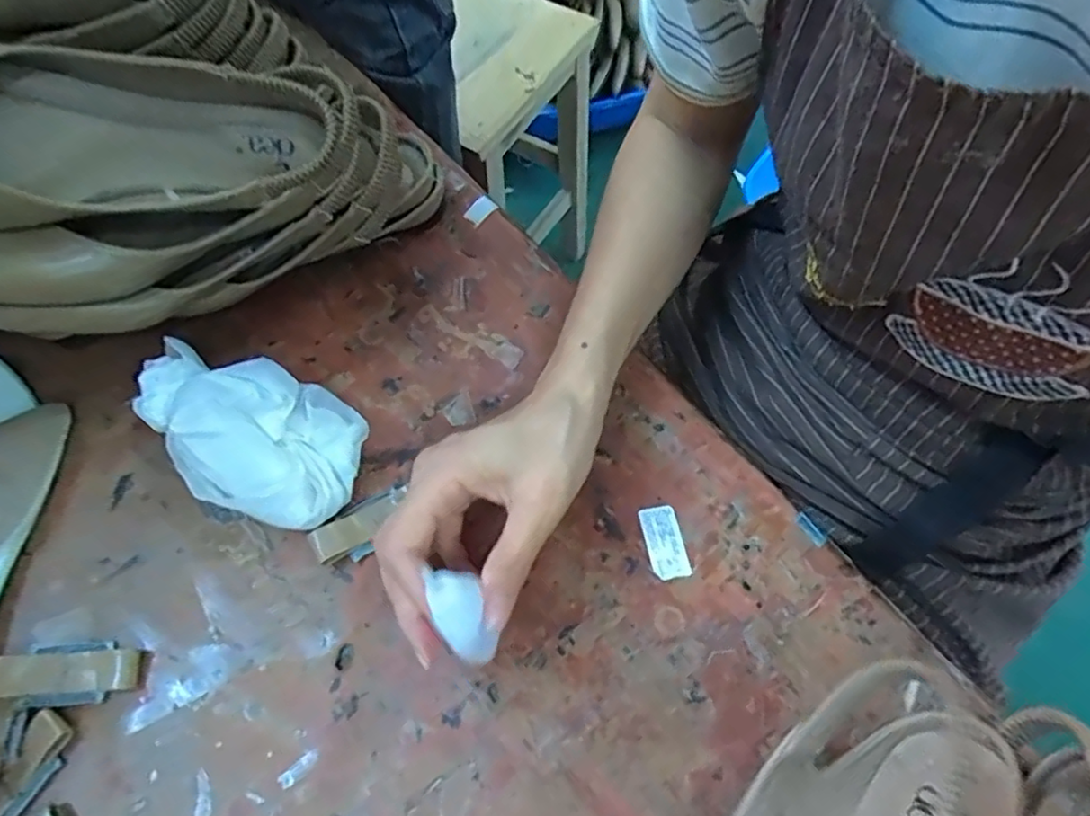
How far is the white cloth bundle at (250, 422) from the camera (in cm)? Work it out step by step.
Edges: (133, 398), (357, 478)
True size ~ 13.1 cm
Size in the image = sqrt((357 - 133)**2 + (478 - 398)**2) = 238 px
Focal length ~ 610 px
Depth = focal length * true size / size in the image = 610 * 13.1 / 238 = 33.6 cm
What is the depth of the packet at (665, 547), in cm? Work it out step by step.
Edges: (653, 507), (675, 579)
True size ~ 4.2 cm
Size in the image = sqrt((675 - 653)**2 + (579 - 507)**2) = 75 px
Depth = focal length * true size / size in the image = 610 * 4.2 / 75 = 34.2 cm
